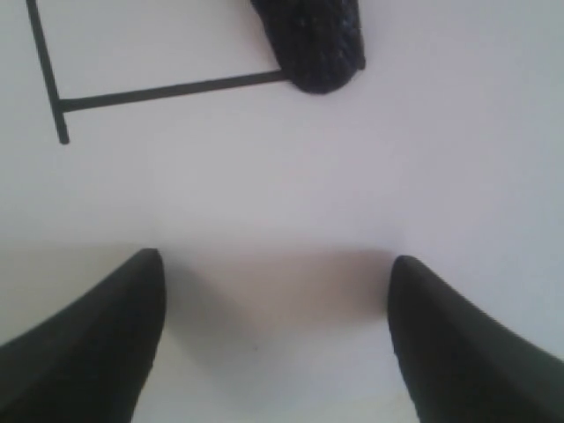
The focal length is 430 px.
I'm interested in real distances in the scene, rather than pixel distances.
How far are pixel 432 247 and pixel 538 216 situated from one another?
3.1 centimetres

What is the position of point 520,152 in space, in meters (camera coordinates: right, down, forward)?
(0.067, -0.011, 0.123)

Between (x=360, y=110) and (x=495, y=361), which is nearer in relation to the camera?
(x=495, y=361)

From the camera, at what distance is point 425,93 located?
12.0cm

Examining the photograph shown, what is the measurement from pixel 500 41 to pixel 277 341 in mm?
104

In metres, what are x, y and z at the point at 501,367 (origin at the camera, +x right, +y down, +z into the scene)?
(0.036, 0.028, 0.071)

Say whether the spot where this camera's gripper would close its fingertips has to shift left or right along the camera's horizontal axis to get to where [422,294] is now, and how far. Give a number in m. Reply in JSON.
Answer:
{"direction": "right", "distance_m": 0.033}

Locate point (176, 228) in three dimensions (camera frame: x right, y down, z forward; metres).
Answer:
(-0.029, 0.010, 0.123)

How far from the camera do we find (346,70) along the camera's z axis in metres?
0.115

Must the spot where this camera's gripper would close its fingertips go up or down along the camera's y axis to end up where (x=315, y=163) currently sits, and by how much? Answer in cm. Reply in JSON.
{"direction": "up", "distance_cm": 4.0}

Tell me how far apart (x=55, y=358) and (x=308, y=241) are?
0.071 meters

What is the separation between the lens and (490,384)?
7.0cm

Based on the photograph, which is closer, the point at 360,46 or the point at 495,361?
the point at 495,361

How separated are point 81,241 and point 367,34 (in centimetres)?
9.7

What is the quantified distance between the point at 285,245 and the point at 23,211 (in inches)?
2.88

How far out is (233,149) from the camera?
12.0cm

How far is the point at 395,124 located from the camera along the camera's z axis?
12.1 centimetres

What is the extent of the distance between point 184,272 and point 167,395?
3.8 cm

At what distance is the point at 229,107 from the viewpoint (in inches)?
4.67

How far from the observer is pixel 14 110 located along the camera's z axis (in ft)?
0.383

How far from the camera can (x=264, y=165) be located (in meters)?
0.121

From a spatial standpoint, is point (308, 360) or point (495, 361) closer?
point (495, 361)

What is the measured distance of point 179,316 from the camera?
0.127m

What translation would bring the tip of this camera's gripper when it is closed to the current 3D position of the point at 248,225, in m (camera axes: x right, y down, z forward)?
(-0.009, -0.023, 0.003)

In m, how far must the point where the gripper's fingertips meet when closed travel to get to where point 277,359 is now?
0.020
